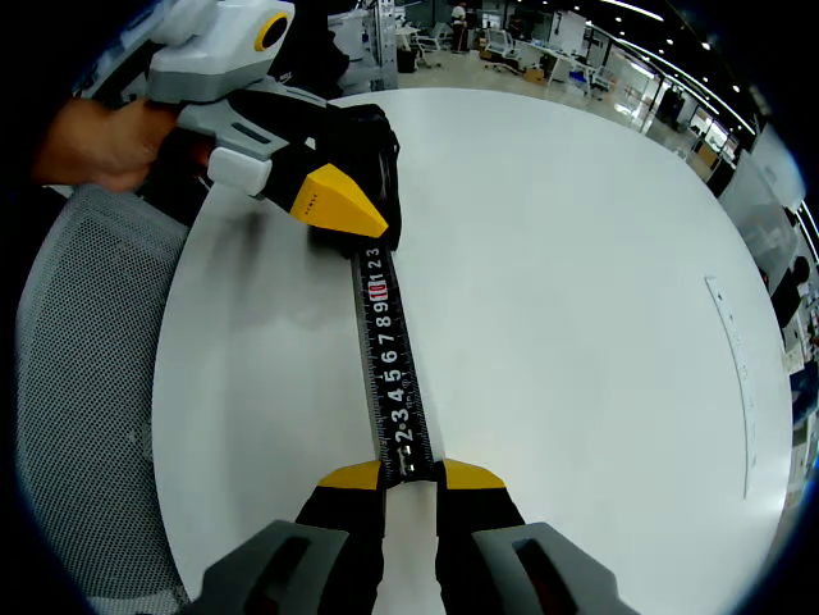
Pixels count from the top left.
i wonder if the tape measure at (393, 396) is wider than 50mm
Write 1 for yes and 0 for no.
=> 0
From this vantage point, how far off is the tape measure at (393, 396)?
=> Roughly 11.5cm.
